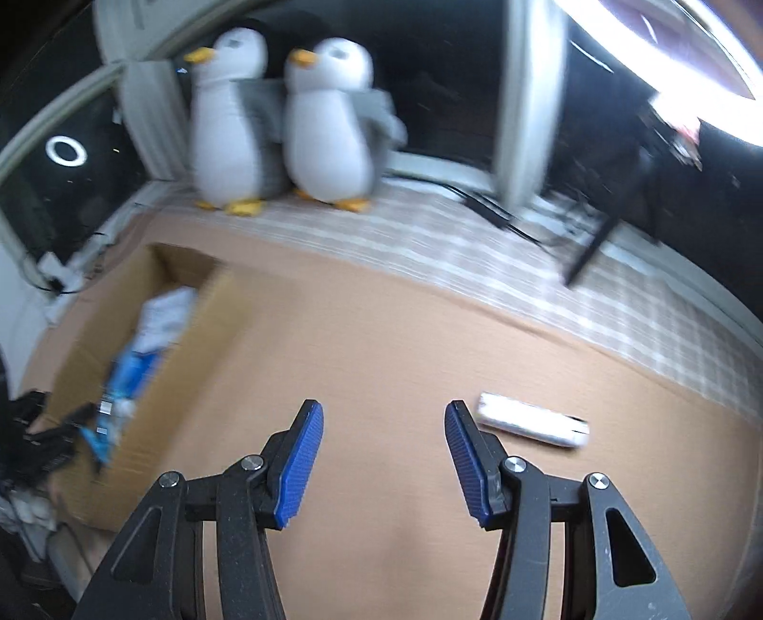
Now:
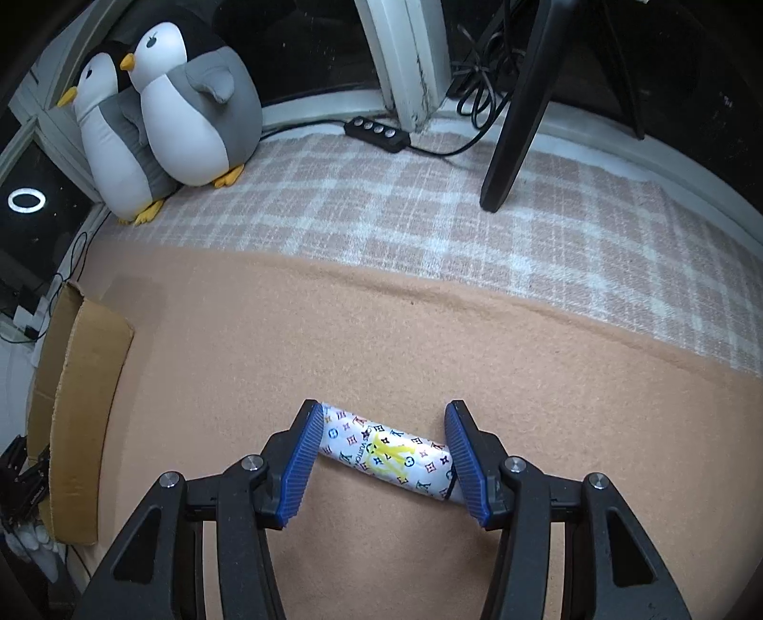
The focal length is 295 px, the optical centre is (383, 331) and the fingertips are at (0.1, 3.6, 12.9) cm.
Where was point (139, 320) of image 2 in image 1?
[263, 305]
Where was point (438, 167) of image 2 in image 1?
[536, 250]
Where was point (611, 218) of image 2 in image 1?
[632, 300]
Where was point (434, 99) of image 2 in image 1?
[532, 196]
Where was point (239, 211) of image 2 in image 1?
[375, 238]
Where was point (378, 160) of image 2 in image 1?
[493, 233]
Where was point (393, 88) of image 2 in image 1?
[511, 179]
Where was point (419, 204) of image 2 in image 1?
[529, 275]
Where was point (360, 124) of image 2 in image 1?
[477, 199]
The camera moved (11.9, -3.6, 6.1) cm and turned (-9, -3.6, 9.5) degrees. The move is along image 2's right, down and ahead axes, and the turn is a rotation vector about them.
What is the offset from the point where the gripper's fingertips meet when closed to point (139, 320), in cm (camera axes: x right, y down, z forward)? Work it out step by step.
In image 1: (263, 305)
Lens distortion: too large to triangulate
Estimated depth ≈ 20.3 cm
Right of the camera ≈ -22.6 cm
Down from the camera ≈ -1.0 cm
Offset = (right, down, depth) - fingertips = (-22.6, -1.0, 20.3) - (0.1, 3.6, 12.9) = (-22.7, -4.6, 7.4) cm
Between the fingers? no
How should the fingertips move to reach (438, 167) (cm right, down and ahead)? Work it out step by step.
In image 1: (536, 250)
Lens distortion: too large to triangulate
Estimated depth ≈ 18.7 cm
Right of the camera ≈ 4.0 cm
Down from the camera ≈ -11.9 cm
Offset = (right, down, depth) - fingertips = (4.0, -11.9, 18.7) - (0.1, 3.6, 12.9) = (3.9, -15.5, 5.8) cm
Between the fingers? no
